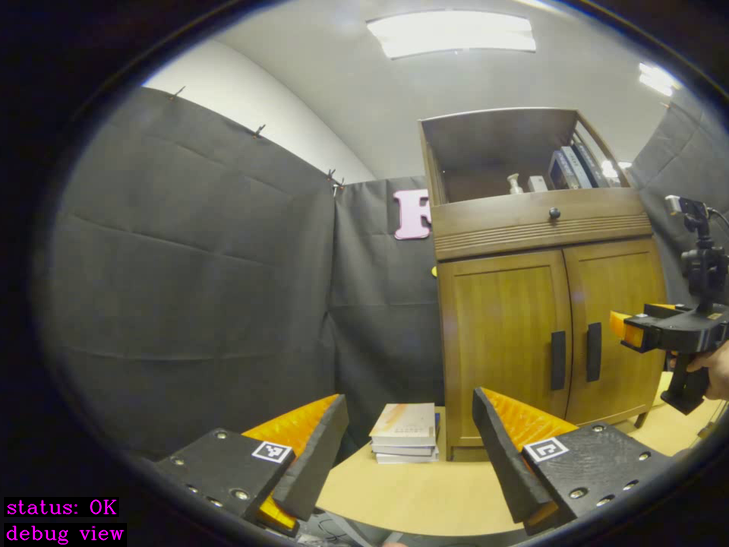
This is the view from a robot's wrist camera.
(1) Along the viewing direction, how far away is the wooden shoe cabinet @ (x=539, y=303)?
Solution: Roughly 14.4 inches
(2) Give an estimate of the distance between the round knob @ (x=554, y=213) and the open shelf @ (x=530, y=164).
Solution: Roughly 20.5 inches
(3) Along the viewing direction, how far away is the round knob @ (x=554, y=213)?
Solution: Roughly 14.5 inches
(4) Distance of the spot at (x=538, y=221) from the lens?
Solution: Roughly 15.5 inches
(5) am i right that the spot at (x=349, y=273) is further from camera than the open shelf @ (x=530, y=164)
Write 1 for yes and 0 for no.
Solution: 1
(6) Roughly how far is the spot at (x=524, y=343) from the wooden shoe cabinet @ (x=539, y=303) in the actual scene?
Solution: Roughly 3.6 inches
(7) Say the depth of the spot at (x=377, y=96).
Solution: Roughly 55.0 inches
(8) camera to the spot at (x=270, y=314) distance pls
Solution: Roughly 35.3 inches
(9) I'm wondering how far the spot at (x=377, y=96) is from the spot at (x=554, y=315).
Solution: Roughly 77.3 inches
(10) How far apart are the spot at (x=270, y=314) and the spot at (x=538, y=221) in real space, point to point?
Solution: Roughly 36.6 inches
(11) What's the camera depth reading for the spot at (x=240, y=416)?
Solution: Roughly 24.8 inches
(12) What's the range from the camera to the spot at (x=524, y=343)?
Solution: Roughly 14.4 inches
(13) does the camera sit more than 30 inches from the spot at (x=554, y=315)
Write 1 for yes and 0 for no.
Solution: 0
